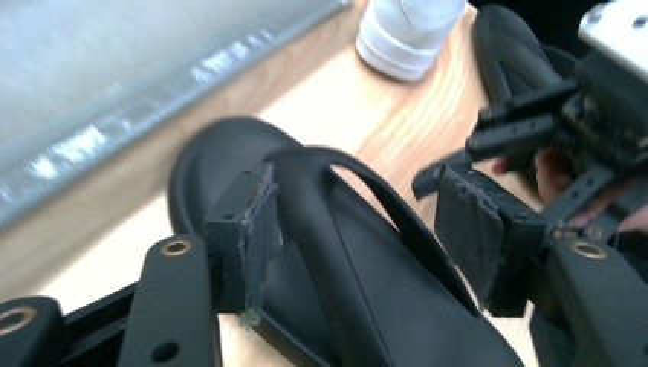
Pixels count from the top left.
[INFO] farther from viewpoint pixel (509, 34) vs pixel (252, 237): Pixel (509, 34).
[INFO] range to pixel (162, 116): 0.236 metres.
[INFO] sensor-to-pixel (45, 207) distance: 0.193 metres.
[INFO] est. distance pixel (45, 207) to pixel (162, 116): 0.089 metres.
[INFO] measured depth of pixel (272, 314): 0.190 metres.
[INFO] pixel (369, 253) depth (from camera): 0.208 metres.
